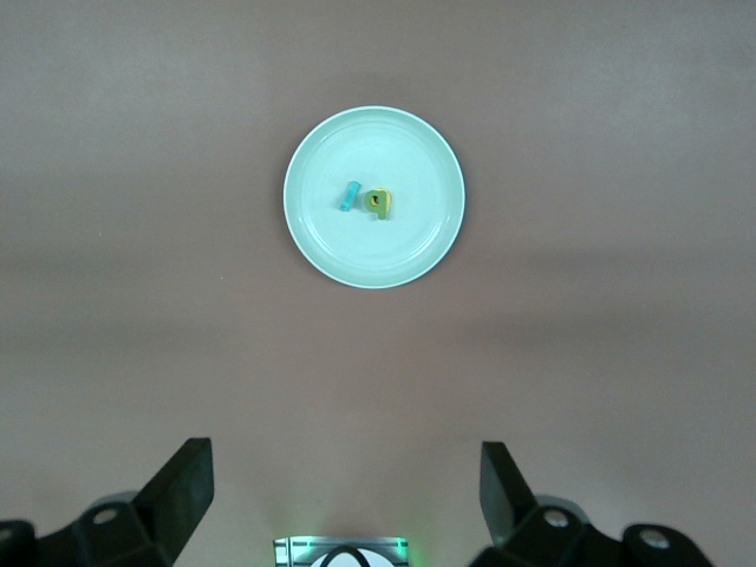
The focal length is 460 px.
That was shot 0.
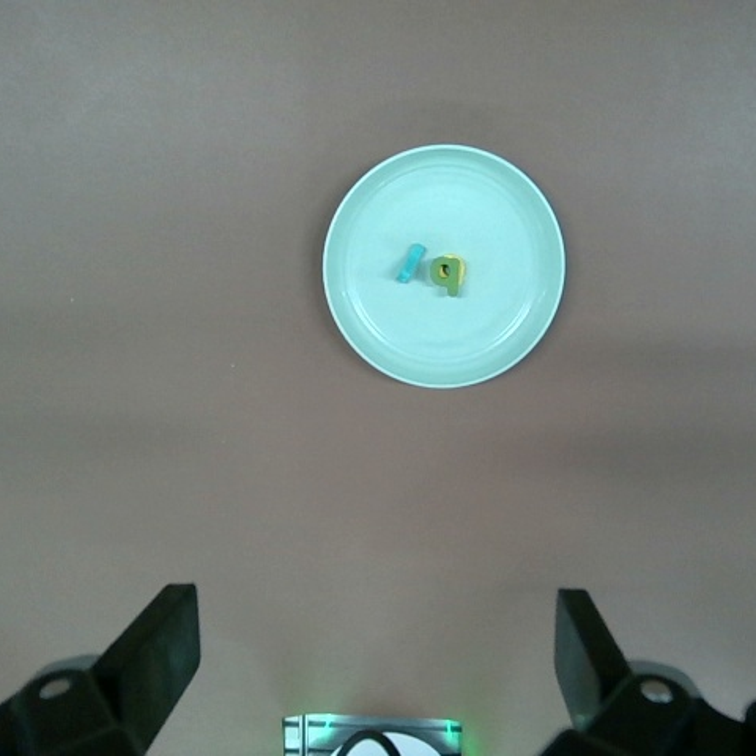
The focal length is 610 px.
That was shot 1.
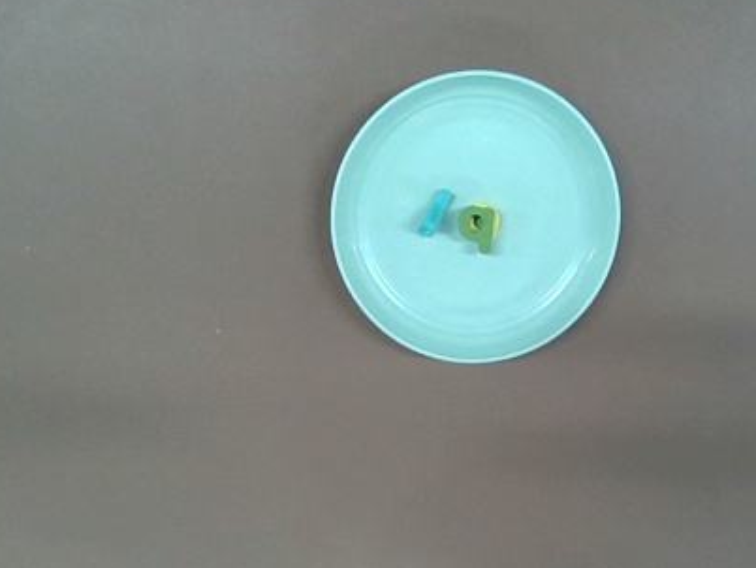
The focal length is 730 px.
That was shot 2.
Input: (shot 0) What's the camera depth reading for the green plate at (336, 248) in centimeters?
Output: 53.4 cm
